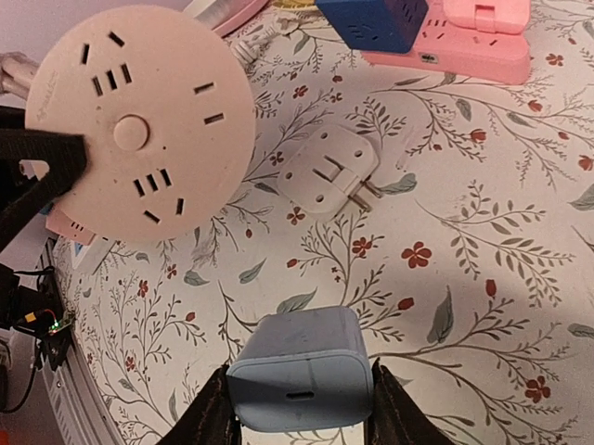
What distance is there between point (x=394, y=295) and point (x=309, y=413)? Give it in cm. 10.7 cm
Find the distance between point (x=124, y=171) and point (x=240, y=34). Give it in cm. 41.2 cm
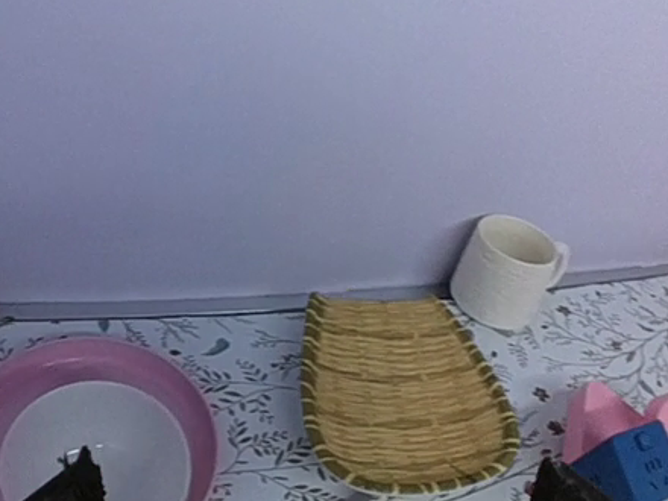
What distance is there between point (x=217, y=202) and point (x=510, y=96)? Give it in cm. 28.9 cm
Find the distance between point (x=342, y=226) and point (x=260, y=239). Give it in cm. 7.9 cm
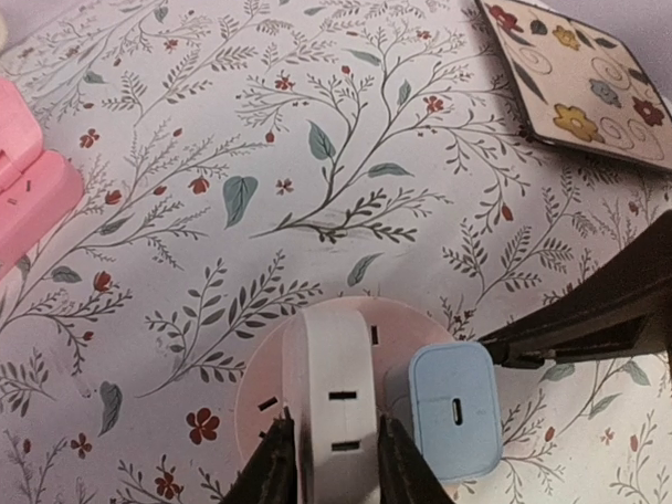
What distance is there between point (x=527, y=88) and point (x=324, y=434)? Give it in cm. 27.5 cm
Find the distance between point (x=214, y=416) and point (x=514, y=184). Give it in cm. 21.9 cm
